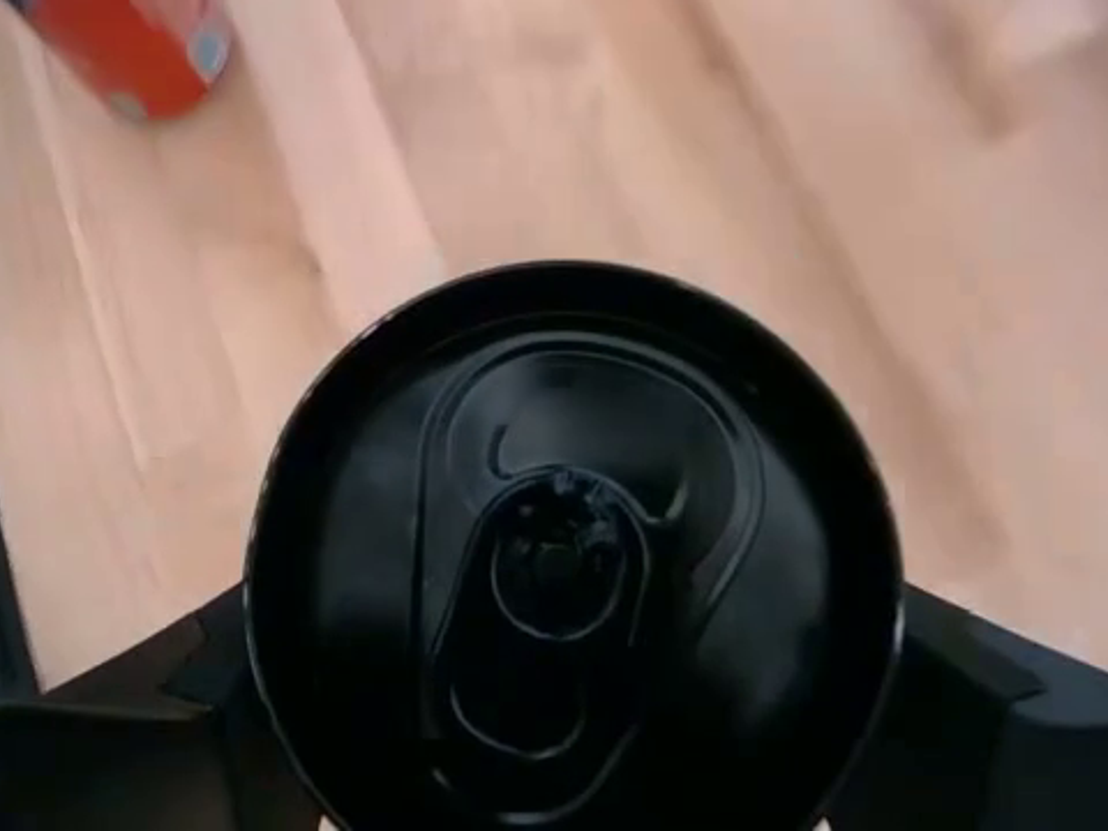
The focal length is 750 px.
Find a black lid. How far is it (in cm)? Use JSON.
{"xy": [573, 555], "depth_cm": 7.1}
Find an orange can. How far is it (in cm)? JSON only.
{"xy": [146, 47], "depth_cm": 27.5}
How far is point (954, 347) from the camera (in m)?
0.266
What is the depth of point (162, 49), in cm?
28.0
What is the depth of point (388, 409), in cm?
7.7
